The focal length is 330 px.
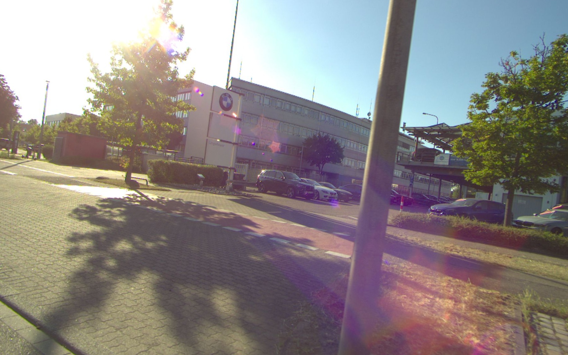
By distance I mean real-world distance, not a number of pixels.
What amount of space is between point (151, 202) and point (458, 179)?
124 ft

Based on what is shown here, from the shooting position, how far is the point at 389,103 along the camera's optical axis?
242 cm

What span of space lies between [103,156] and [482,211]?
33385mm

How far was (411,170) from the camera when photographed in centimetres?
3663

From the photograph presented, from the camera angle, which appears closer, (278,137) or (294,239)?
(294,239)

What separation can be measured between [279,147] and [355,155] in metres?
20.4

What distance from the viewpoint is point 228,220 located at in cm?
953

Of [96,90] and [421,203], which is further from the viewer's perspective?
[421,203]

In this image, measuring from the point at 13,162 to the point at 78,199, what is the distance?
1721cm

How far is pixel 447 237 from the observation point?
1134cm

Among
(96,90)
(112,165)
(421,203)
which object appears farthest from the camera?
(421,203)

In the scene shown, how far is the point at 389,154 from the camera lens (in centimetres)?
240

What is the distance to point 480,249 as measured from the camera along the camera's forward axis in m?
9.37

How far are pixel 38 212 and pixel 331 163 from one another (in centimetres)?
6126

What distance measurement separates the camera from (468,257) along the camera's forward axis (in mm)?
8116

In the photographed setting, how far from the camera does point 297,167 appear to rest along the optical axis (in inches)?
2389

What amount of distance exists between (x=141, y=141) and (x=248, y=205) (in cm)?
616

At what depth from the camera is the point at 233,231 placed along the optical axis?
7852 mm

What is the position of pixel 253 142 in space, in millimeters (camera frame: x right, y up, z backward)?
(-5177, 5667, -56527)

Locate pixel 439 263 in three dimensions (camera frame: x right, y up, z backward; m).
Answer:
(3.31, -1.77, -6.98)

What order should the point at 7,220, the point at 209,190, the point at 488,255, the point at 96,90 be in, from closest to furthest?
1. the point at 7,220
2. the point at 488,255
3. the point at 96,90
4. the point at 209,190

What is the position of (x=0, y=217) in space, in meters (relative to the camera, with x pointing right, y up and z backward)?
(-5.69, -0.77, -6.74)

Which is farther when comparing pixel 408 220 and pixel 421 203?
pixel 421 203
